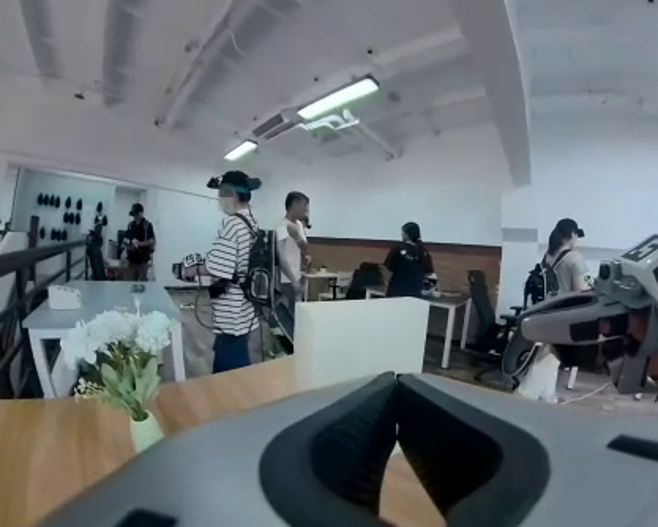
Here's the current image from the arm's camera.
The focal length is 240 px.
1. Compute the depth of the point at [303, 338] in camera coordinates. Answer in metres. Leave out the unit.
0.337
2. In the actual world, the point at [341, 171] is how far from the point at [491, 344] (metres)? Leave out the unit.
3.803
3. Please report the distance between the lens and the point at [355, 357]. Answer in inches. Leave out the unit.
14.0
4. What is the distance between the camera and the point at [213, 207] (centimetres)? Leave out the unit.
550.4
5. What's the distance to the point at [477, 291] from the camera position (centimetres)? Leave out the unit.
207.4
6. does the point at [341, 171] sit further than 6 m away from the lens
no
